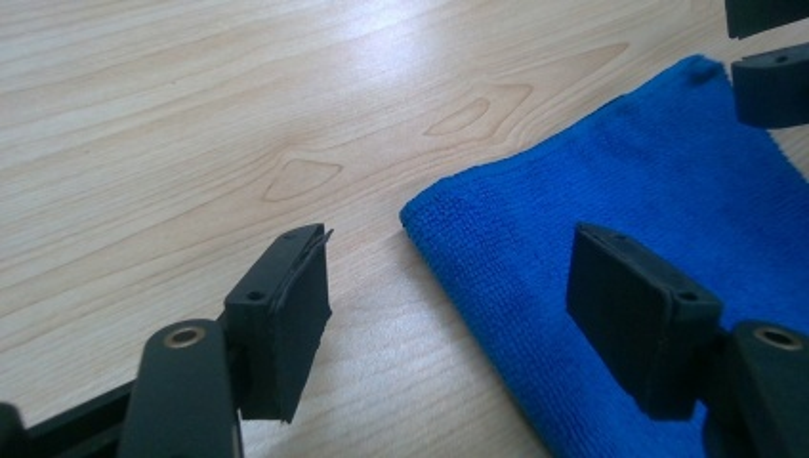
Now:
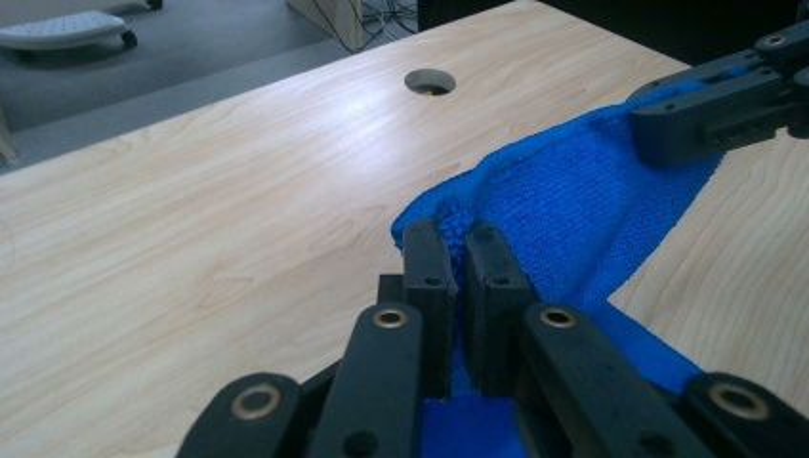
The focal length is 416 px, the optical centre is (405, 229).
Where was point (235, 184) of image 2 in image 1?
[307, 22]
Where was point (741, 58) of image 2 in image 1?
moved
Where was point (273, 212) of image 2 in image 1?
[368, 71]
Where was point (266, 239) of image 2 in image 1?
[359, 109]
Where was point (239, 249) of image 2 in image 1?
[319, 118]
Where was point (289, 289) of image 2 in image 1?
[400, 188]
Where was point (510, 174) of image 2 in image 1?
moved
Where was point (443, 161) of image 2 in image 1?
[605, 35]
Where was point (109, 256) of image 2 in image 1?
[117, 102]
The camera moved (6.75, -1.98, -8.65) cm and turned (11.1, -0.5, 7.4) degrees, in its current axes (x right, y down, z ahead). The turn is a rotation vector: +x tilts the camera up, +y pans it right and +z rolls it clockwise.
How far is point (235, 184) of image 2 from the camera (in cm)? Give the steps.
Match in image 1: (307, 22)
Lens distortion: small
Without the rotation = (307, 22) rotated by (-11.1, 0.5, -7.4) degrees = (298, 128)
Shift in x = 298 − 235 = 63 px
Pixels from centre = 298 − 405 = -107 px
Depth = (focal length × move right − pixels from centre × move ahead) ÷ shift = (416 × 6.75 − (-107) × (-8.65)) ÷ 63 = (2808 − 925.55) ÷ 63 = 1882.45 ÷ 63 = 29.9 cm
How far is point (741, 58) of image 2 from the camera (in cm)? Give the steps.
Match in image 1: it moved, so can't triangulate
Depth ≈ 13.6 cm
